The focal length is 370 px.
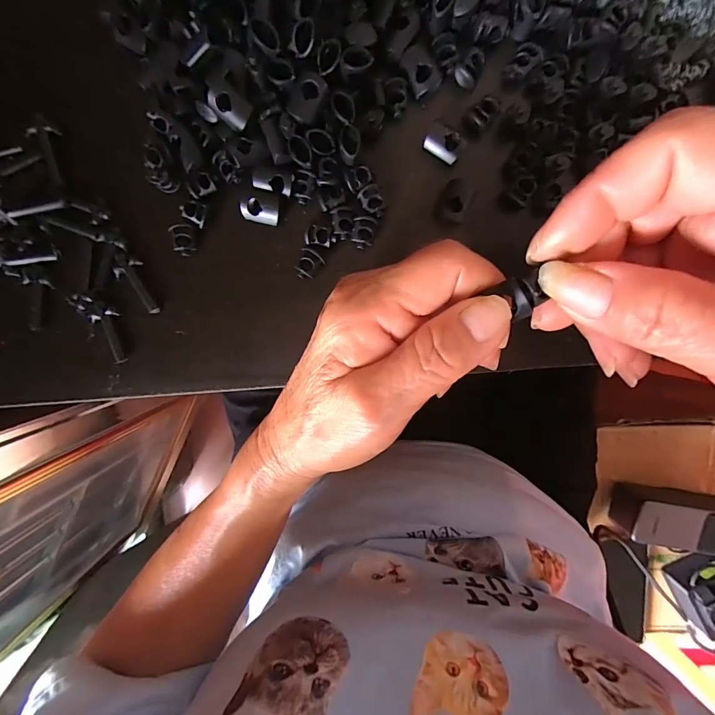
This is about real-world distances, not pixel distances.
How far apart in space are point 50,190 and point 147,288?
0.253 feet

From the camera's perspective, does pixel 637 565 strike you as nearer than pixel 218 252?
No

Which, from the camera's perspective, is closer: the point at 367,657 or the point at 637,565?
the point at 367,657

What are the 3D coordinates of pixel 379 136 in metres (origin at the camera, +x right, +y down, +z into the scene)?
(0.011, -0.110, 0.183)

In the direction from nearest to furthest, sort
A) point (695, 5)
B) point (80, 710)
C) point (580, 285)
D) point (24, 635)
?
point (580, 285)
point (695, 5)
point (80, 710)
point (24, 635)

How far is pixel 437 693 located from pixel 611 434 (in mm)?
420

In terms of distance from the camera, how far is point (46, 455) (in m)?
0.449

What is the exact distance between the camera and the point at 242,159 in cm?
18.1

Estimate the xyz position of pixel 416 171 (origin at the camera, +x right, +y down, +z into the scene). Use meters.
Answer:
(0.031, -0.096, 0.190)

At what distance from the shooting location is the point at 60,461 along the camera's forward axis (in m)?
0.476

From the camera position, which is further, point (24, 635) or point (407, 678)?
point (24, 635)

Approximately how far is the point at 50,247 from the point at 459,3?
237 millimetres

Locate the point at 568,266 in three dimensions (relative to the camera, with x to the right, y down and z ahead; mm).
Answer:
(67, -29, 117)

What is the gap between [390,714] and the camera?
0.548 feet

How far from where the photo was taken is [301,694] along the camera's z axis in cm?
16.6

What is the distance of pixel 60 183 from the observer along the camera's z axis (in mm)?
201

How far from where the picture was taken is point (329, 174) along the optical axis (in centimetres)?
18.6

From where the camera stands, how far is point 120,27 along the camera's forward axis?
0.179 meters

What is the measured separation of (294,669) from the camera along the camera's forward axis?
0.176 meters

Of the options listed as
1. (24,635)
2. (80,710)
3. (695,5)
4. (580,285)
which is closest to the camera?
(580,285)

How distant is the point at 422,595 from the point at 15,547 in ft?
1.896

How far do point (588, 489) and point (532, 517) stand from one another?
6.62 inches

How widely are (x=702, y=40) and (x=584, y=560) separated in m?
0.341
